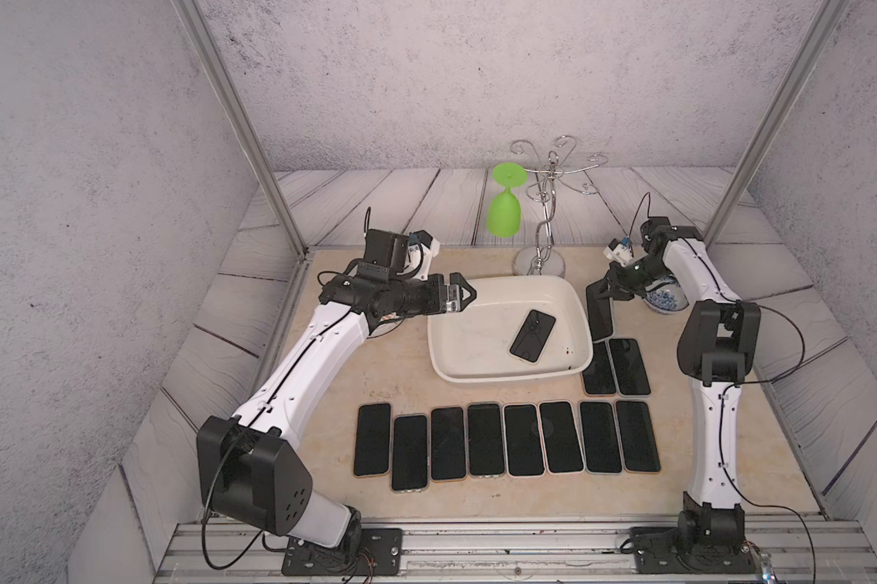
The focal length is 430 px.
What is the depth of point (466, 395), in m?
0.948
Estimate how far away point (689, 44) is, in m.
0.865
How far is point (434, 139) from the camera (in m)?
1.027
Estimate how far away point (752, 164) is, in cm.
103.4
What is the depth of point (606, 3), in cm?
80.7
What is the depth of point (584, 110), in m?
0.969
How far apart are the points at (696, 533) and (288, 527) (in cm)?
59.3
